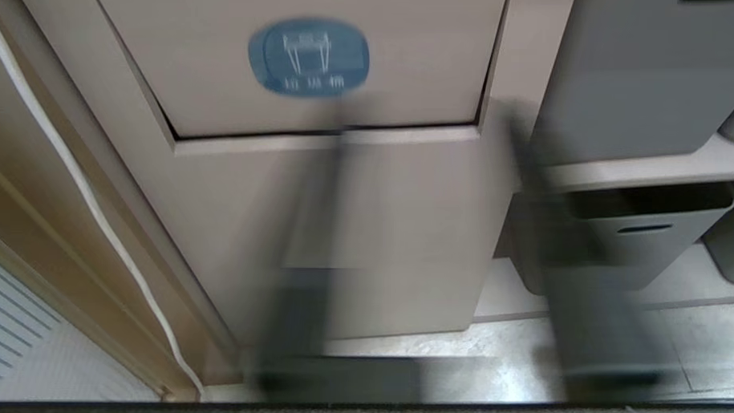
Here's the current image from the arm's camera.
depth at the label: 42.5 cm
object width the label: 9.8 cm
